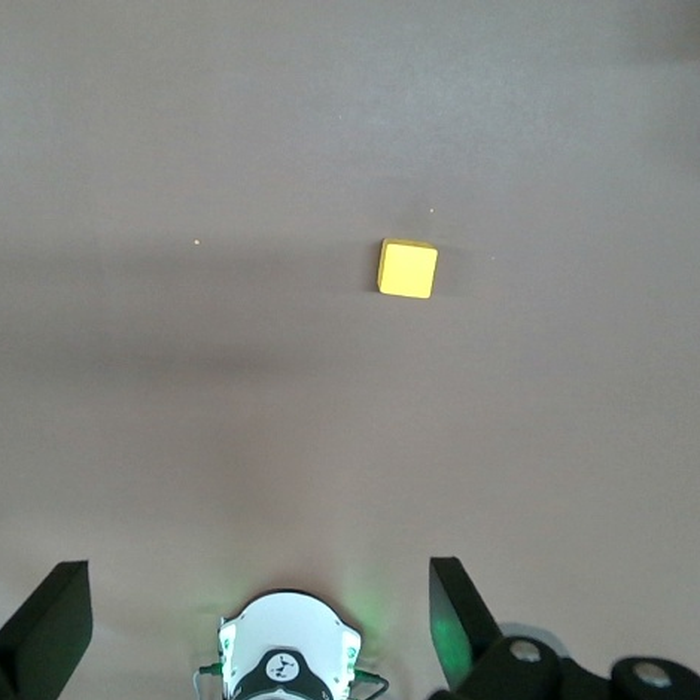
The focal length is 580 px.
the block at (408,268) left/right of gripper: right
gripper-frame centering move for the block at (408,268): right by 12 cm; up by 10 cm
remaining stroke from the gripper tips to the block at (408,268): 41 cm
